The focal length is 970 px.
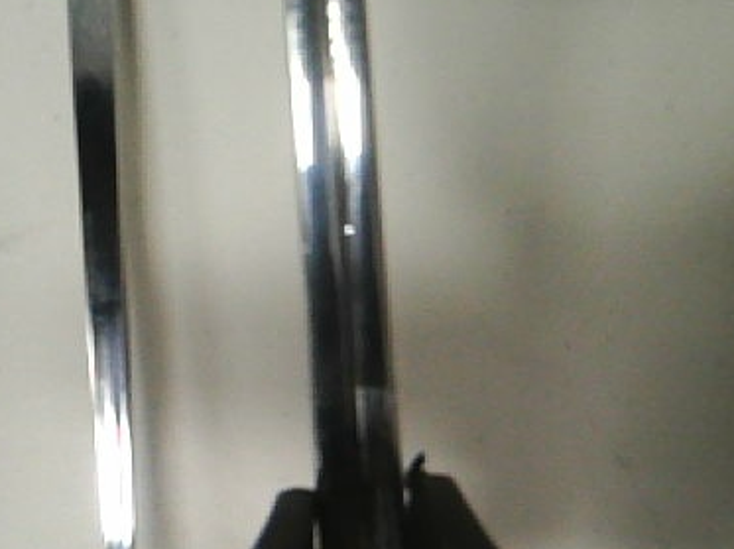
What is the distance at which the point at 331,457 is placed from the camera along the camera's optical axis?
0.110 metres

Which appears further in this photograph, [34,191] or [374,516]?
[34,191]

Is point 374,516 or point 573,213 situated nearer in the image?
point 374,516

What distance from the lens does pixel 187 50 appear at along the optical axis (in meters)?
0.163

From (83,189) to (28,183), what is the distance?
0.012 meters

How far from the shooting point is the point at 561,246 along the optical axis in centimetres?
15.7

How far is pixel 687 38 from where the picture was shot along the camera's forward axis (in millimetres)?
151

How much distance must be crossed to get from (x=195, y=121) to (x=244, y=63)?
0.013 metres

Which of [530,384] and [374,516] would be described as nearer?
[374,516]

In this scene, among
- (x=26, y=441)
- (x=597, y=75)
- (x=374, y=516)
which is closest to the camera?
(x=374, y=516)

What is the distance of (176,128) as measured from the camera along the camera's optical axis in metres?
0.165

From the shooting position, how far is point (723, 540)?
0.158 m

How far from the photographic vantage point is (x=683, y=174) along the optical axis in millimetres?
153

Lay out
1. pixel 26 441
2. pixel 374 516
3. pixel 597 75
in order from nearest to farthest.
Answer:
pixel 374 516, pixel 597 75, pixel 26 441

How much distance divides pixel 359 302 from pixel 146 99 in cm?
7.6

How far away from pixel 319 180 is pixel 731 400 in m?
0.086

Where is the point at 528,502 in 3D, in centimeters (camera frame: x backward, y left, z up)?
(-16.2, -2.7, -3.8)

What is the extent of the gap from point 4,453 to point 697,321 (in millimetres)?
123

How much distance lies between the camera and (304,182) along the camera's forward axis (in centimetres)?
10.8

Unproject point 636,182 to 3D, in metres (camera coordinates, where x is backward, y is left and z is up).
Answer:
(-0.154, -0.042, 0.015)

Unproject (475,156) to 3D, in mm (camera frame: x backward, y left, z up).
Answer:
(-158, -18, 19)

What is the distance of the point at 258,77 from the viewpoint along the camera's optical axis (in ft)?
0.530
